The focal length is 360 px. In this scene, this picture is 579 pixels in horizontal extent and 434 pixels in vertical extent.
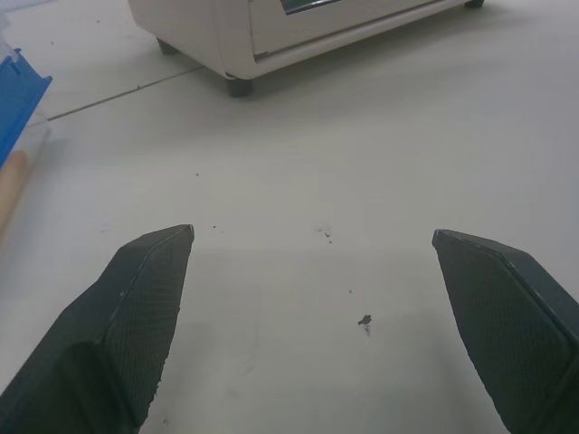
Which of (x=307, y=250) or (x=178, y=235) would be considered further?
(x=307, y=250)

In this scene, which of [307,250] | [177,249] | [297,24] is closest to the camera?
[177,249]

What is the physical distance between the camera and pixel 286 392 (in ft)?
0.323

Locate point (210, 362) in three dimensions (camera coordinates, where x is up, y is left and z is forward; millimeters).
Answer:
(-42, 23, 104)

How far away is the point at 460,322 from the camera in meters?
0.084

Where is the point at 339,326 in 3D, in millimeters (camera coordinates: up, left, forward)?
(-34, -16, 111)

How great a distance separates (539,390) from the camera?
0.198 ft

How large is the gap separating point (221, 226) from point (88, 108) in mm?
155

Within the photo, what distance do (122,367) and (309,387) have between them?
56 millimetres

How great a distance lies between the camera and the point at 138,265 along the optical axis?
0.069 meters

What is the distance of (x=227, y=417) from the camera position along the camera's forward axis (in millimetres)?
94

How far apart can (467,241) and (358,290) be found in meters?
0.044

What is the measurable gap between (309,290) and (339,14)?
0.553ft

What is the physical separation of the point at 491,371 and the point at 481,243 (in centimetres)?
2.7

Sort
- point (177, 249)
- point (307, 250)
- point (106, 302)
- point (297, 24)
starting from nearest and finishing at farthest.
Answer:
point (106, 302), point (177, 249), point (307, 250), point (297, 24)

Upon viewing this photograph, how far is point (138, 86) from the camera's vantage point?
0.814ft

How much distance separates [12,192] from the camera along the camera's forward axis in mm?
164

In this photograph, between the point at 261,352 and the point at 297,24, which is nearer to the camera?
the point at 261,352

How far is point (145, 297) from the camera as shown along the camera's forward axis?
0.069 m

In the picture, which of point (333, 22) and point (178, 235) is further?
point (333, 22)

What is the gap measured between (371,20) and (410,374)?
0.701ft

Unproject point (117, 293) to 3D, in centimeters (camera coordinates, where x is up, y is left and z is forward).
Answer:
(-1.3, 3.1, 6.3)

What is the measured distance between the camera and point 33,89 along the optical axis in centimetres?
18.2
